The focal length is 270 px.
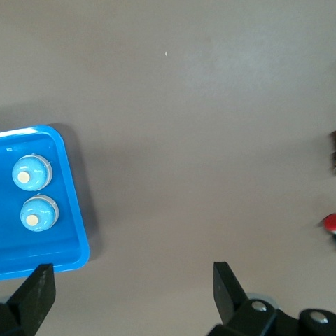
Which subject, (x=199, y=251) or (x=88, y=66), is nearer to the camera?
(x=88, y=66)

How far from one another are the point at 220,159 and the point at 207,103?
0.098 metres

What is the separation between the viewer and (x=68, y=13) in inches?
16.58

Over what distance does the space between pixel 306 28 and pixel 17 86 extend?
0.480 meters

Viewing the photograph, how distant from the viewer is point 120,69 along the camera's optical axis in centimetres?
44.2

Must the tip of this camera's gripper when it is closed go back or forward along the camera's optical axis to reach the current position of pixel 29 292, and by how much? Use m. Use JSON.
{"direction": "back", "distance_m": 0.047}

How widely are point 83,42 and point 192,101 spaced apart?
0.202m

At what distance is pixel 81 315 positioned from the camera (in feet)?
1.754

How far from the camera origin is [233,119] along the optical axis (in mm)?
463

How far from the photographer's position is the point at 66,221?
491mm

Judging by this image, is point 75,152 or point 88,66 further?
point 75,152

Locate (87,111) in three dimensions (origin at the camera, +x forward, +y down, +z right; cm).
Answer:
(45.3, -9.6, -13.6)

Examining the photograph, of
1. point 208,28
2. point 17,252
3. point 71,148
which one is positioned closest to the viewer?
point 208,28

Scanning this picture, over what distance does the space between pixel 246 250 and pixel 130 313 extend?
26.2 centimetres

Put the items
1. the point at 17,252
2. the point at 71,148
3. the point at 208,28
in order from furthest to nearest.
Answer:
1. the point at 17,252
2. the point at 71,148
3. the point at 208,28

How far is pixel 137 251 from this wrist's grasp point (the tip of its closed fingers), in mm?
361

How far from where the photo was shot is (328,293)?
53.7 cm

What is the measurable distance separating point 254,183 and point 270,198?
0.134 feet

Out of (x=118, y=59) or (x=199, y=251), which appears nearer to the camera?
(x=118, y=59)

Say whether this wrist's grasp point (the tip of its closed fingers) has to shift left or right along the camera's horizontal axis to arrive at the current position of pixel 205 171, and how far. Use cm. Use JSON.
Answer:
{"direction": "right", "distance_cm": 8.6}

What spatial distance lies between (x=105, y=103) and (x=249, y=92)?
0.240 meters

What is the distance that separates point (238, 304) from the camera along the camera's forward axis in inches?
4.48

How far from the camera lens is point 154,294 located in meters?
0.529

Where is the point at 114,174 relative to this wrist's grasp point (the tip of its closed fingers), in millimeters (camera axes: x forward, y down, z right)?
(314, -49, -74)

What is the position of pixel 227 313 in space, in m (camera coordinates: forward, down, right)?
(0.122, 0.065, 0.026)

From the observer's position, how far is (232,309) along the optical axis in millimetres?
115

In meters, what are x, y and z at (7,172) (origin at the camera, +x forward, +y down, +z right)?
(0.468, 0.008, -0.289)
